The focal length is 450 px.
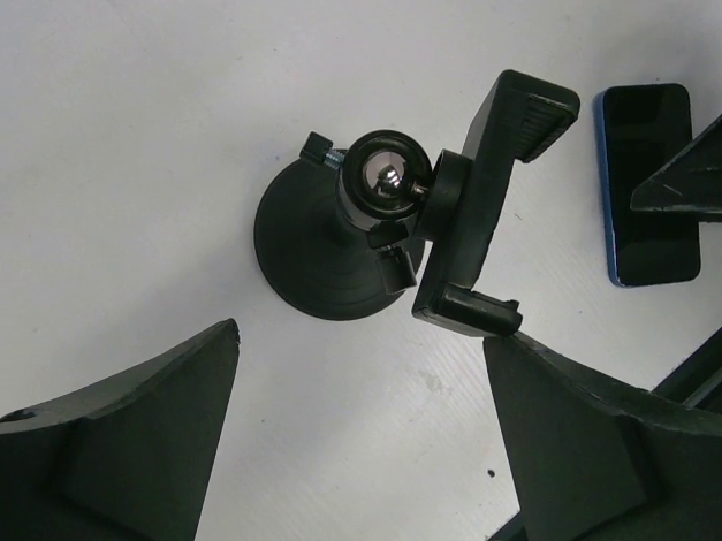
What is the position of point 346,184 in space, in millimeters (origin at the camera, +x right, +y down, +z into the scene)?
(-4, -25, 133)

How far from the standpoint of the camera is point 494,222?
0.12 metres

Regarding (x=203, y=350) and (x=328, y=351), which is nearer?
(x=203, y=350)

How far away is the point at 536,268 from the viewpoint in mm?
322

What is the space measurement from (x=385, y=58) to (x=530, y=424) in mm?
274

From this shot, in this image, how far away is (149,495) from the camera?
0.292 feet

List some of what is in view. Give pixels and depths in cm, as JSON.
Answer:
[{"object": "empty clamp", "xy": [484, 203], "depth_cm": 12.0}]

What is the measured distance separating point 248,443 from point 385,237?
213 mm

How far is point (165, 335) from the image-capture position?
0.29 metres

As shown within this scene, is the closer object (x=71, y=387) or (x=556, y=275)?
(x=71, y=387)

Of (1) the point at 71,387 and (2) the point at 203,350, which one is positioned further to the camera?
(1) the point at 71,387

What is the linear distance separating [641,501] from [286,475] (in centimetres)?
27.2

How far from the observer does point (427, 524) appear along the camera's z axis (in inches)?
12.21

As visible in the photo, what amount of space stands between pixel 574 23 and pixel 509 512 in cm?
35.8

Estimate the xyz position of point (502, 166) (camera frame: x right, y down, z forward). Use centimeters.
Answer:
(3.8, -2.8, 12.2)

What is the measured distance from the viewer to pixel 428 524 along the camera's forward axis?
310 mm

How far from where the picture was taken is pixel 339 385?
0.997 ft

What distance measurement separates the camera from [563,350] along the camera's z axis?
324 millimetres
